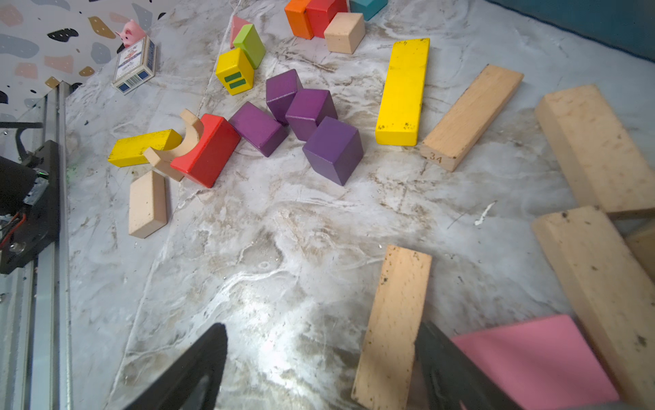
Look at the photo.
Measuring sideways from the pink block seen at 531,358, which edge of the frame, right or left, could a ruler reach in the shortest distance? -> Right.
If the tan bar seen at 393,326 tows the pink block seen at 531,358 behind it, which way is the pair heading in the image, right or left? -> Left.
